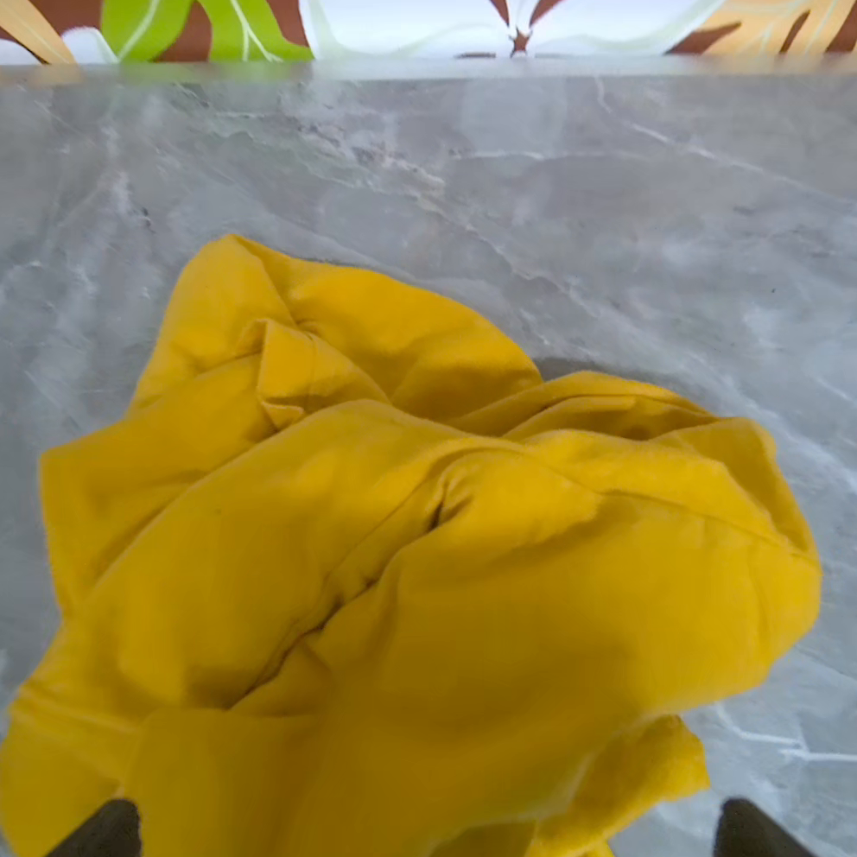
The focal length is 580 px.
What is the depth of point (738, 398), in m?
0.24
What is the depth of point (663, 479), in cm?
13.9
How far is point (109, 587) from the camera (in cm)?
14.4
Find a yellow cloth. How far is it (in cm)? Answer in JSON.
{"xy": [408, 569], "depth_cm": 12.8}
